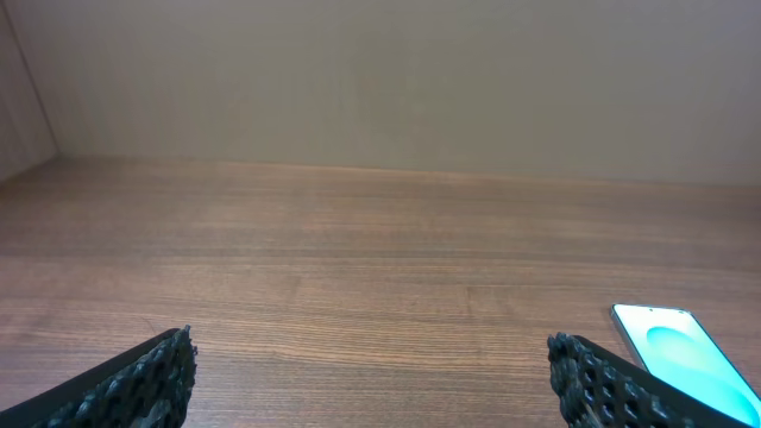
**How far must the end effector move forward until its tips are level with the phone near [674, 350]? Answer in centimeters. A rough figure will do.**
16

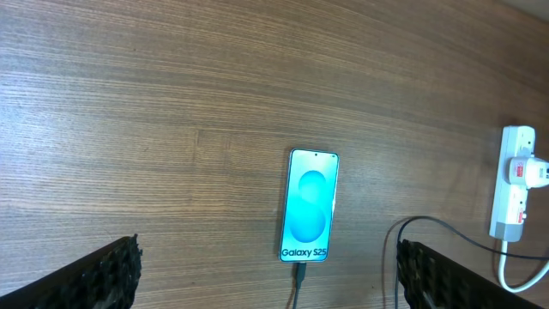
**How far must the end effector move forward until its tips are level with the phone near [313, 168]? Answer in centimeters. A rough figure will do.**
25

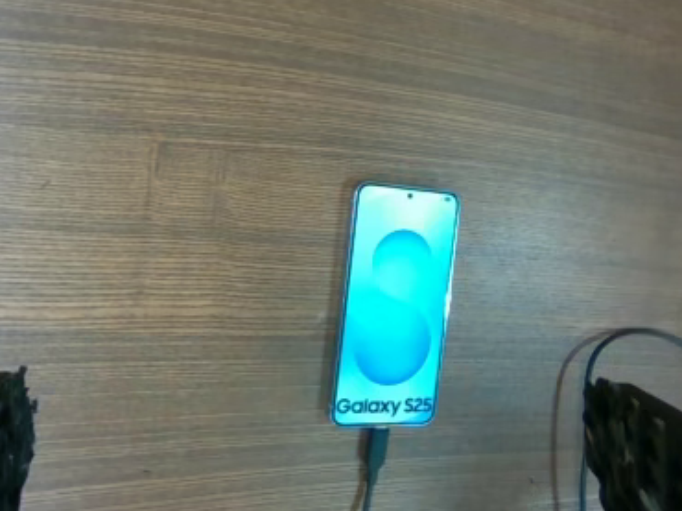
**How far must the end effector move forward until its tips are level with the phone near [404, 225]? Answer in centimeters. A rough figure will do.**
25

